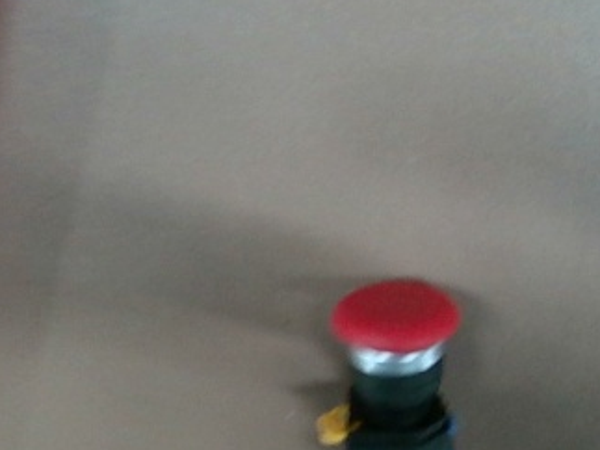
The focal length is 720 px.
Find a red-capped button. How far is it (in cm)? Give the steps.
Position in the image: (398, 315)
Edges: (331, 316), (459, 316)
Apparent size = 459 − 331 = 128 px
True size ≈ 4.0 cm
Depth = focal length × true size / apparent size = 720 × 4.0 / 128 = 22.5 cm
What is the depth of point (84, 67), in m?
0.218
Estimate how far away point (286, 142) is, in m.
0.222
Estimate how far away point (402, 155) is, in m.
0.221
